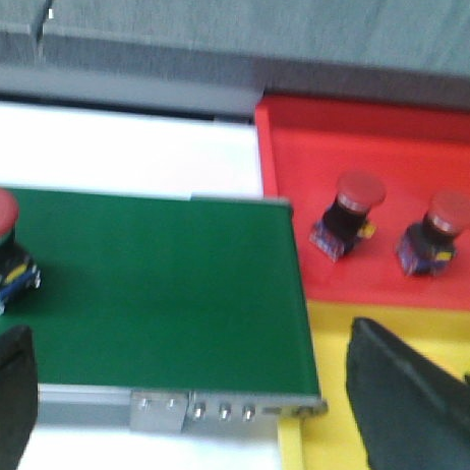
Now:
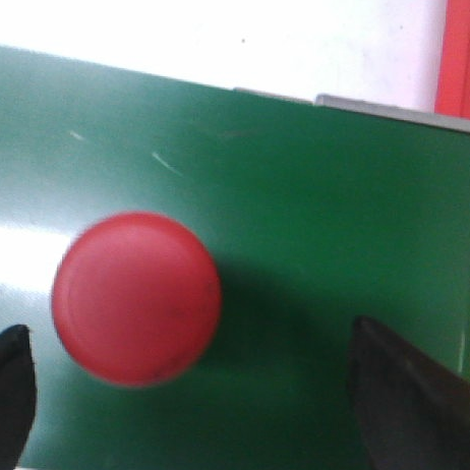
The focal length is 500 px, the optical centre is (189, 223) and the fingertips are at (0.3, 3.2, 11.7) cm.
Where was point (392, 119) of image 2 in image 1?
[230, 202]
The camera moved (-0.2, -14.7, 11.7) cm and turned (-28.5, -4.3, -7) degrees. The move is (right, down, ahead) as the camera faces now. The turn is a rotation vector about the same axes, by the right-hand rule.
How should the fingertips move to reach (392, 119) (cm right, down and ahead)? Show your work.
Same point in image 1: (230, 202)
Lens distortion: small
Without the rotation = (230, 202) rotated by (28.5, 4.3, 7) degrees = (299, -68)
Shift in y = -68 - 119 = -187 px
Pixels from centre = -68 - 223 = -291 px
Depth = (focal length * move down - pixels from centre * move ahead) / shift = (500 * (-14.7) - (-291) * 11.7) / (-187) = (-7350 - (-3404.7)) / (-187) = -3945.3 / (-187) = 21.1 cm
Right of the camera = (x - centre x) * depth / focal length = (392 - 189) * 21.1 / 500 = 8.6 cm
Down from the camera = (y - centre y) * depth / focal length = (119 - 223) * 21.1 / 500 = -4.4 cm
From the fingertips = (right, down, depth) - fingertips = (8.6, -4.4, 21.1) - (0.3, 3.2, 11.7) = (8.3, -7.6, 9.4) cm
Between the fingers? no
